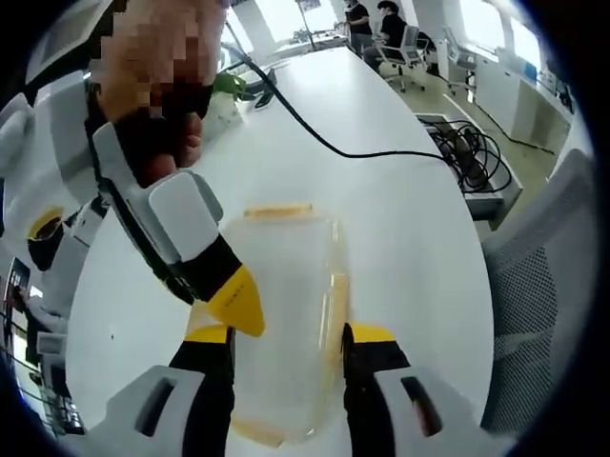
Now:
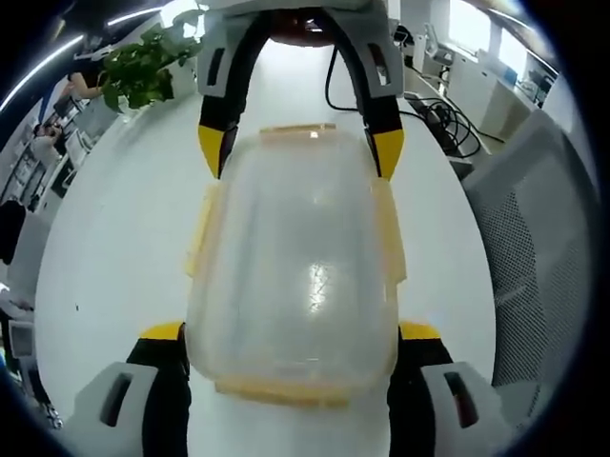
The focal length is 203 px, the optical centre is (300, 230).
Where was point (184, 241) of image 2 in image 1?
hidden
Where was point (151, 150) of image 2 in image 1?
hidden
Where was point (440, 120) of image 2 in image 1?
[470, 147]
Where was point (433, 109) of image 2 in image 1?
[461, 133]
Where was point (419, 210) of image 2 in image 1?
[423, 290]
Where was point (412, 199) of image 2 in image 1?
[418, 277]
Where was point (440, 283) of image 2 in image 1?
[429, 367]
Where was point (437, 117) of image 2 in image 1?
[467, 143]
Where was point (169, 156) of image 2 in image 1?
hidden
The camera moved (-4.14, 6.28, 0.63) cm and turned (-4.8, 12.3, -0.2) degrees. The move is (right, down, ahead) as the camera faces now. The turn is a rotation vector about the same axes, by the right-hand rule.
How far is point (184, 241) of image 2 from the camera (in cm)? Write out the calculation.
Same point in image 1: hidden, so can't triangulate
Depth by eye ≈ 20.3 cm
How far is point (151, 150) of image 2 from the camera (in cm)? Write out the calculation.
Same point in image 1: hidden, so can't triangulate
Depth by eye ≈ 32.5 cm
